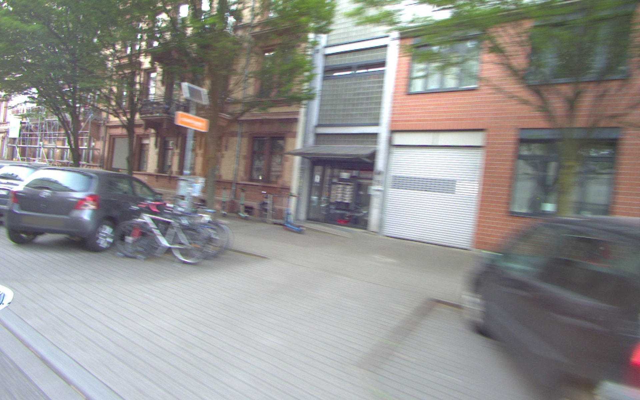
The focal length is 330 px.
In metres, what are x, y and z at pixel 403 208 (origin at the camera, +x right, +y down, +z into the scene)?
(2.95, 0.00, 11.83)

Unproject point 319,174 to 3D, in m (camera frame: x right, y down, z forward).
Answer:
(-0.08, -1.49, 14.88)

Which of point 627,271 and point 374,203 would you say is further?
point 374,203

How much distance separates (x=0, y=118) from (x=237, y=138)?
118 ft

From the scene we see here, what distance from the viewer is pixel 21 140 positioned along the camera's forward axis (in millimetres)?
30853

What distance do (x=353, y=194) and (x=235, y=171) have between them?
6.31 m

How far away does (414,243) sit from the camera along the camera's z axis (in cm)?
1086

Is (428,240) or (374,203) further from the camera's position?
(374,203)

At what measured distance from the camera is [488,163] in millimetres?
10276

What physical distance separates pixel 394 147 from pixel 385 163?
0.66 metres

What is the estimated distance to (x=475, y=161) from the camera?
10643 mm

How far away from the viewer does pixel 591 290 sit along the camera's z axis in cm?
208

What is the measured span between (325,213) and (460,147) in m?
6.83

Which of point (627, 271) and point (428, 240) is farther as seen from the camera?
point (428, 240)

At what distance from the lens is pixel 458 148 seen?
1092cm

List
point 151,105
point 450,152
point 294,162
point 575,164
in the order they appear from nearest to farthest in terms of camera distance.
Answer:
point 575,164
point 450,152
point 294,162
point 151,105

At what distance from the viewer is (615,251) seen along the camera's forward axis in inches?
80.4

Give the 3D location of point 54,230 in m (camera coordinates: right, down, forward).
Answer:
(-4.70, 0.36, 5.79)

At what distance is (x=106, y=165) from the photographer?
886 inches

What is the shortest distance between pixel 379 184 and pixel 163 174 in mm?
13171

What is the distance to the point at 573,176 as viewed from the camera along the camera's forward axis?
6.28 meters

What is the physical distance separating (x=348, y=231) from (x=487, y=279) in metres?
8.45

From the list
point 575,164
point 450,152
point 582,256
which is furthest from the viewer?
point 450,152
